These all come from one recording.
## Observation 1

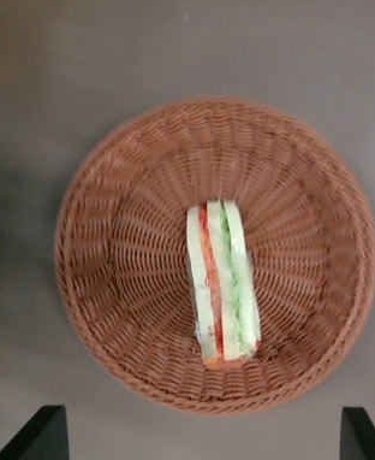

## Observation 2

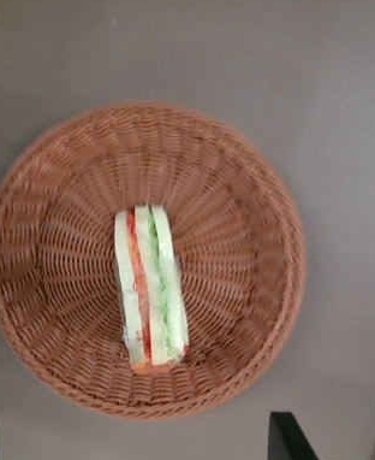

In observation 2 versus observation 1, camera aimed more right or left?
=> right
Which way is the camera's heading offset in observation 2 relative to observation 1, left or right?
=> right
